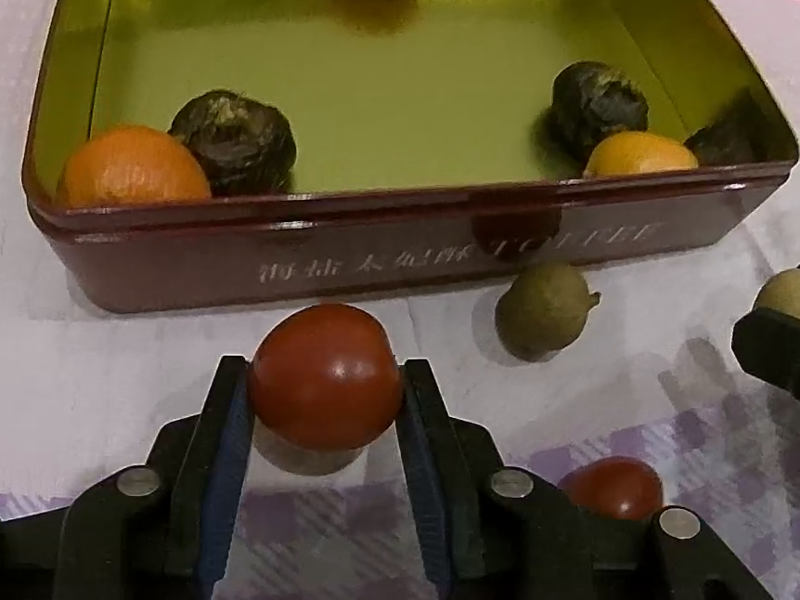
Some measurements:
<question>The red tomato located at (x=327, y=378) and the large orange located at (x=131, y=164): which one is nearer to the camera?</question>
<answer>red tomato</answer>
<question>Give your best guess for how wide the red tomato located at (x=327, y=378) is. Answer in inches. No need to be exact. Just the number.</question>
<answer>1</answer>
